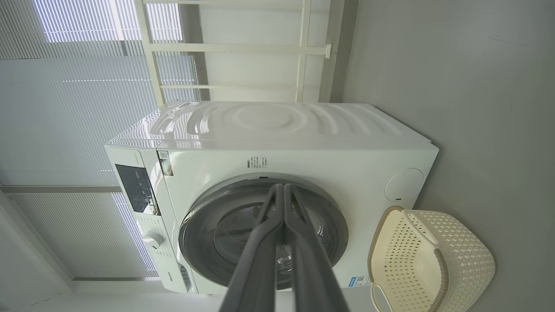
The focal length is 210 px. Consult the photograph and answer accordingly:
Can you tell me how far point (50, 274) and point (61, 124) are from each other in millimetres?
1533

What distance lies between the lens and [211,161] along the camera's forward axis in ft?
1.568

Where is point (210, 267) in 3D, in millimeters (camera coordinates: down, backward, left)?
(322, -606, 190)

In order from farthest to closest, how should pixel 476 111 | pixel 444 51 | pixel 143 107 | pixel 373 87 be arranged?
pixel 143 107, pixel 373 87, pixel 444 51, pixel 476 111

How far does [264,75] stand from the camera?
3.878 feet

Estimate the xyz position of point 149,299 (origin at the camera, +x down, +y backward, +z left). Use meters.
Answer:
(1.322, -1.902, 1.160)

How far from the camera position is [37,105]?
4.047ft

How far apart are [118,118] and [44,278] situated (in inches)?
70.30

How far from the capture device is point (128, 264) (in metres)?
1.941

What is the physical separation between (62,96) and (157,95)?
667mm

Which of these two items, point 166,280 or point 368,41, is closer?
point 166,280

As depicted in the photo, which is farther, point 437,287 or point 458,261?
point 437,287

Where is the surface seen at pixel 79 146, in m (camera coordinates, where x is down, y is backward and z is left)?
(-0.058, -1.377, 1.313)

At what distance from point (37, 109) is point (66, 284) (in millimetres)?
1714

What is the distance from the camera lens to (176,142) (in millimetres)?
477

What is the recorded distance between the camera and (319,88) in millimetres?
1265

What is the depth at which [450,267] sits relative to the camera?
0.352 m

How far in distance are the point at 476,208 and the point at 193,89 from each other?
1259mm

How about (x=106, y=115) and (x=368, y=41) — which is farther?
(x=106, y=115)

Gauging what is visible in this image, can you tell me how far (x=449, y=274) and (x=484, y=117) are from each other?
1.015 ft

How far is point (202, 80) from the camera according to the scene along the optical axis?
3.851 feet

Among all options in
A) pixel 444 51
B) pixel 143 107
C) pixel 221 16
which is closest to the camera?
pixel 444 51

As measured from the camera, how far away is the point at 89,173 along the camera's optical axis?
4.833 ft
